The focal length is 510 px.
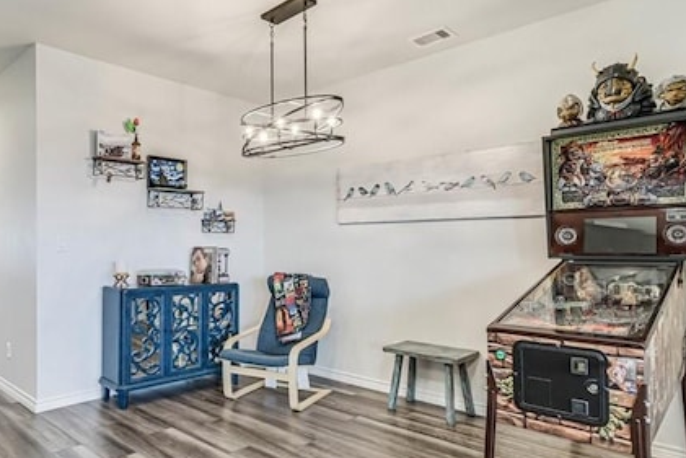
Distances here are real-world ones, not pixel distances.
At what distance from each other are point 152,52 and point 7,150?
1.54 m

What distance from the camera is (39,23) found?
11.0ft

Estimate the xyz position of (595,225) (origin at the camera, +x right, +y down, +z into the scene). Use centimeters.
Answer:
(140, -1, 296)

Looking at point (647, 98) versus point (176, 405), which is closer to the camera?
point (647, 98)

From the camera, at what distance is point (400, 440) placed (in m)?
3.17

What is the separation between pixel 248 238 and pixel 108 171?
1.59 meters

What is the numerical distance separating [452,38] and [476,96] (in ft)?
1.48

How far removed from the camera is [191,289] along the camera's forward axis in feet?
13.6

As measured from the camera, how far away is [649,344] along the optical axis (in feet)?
6.61

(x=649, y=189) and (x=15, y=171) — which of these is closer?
(x=649, y=189)

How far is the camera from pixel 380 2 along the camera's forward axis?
322 cm

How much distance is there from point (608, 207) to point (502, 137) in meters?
0.99

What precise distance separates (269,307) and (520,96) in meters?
2.55

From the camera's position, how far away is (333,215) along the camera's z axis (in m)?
4.69

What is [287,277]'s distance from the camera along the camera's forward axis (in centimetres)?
424

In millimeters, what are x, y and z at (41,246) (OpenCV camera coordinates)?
(-2261, 136, 3626)

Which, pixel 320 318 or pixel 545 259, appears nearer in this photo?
pixel 545 259

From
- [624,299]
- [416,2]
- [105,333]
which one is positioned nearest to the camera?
[624,299]

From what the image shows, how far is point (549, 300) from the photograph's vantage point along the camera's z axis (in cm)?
263

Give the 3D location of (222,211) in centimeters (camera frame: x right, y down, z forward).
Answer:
(-120, -17, 492)

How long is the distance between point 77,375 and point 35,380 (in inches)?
12.0

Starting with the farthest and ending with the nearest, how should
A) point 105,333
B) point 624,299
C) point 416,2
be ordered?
1. point 105,333
2. point 416,2
3. point 624,299

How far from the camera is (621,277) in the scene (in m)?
2.75
